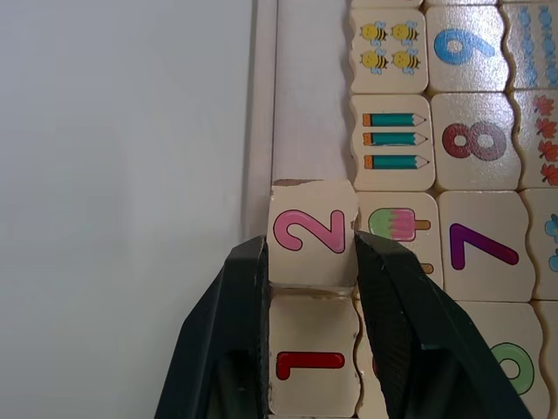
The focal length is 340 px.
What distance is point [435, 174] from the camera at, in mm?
116 mm
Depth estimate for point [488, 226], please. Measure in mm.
111 mm
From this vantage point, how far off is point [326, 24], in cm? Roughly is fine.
13 cm
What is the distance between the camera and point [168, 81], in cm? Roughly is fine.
13 cm
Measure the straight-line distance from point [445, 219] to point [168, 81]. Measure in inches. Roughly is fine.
4 in
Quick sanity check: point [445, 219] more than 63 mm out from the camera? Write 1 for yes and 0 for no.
1
